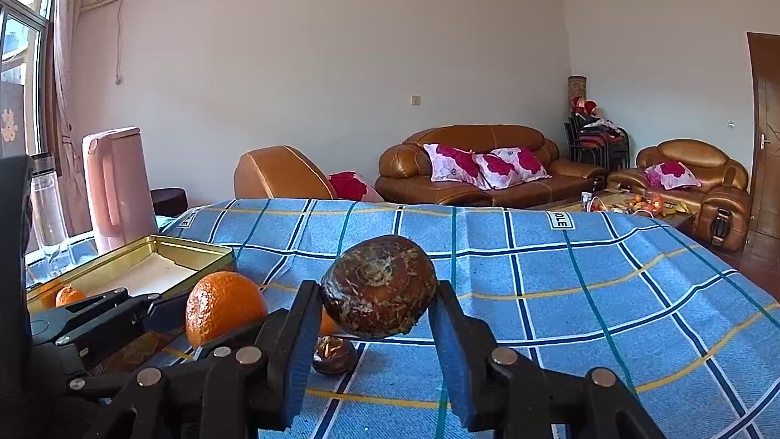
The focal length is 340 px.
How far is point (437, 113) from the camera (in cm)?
310.7
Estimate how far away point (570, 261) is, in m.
0.367
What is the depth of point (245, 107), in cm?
243.9
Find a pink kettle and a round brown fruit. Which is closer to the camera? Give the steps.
Pink kettle: at (119, 198), depth: about 47.1 cm
Round brown fruit: at (379, 286), depth: about 10.6 cm
Compare the depths: 10.6 < 47.1
Closer to the camera: round brown fruit
